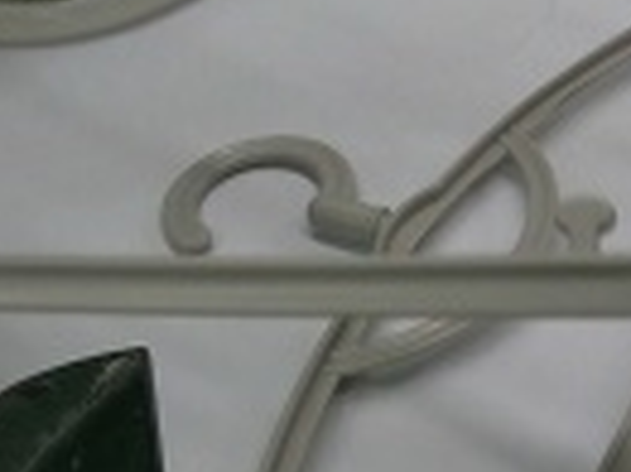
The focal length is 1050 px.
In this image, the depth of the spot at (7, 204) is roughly 0.384 m.
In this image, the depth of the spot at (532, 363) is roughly 0.289 m.
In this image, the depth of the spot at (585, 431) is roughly 0.268 m.
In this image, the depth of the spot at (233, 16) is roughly 0.461 m.
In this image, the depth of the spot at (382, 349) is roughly 0.294 m.
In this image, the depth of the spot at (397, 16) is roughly 0.444 m.
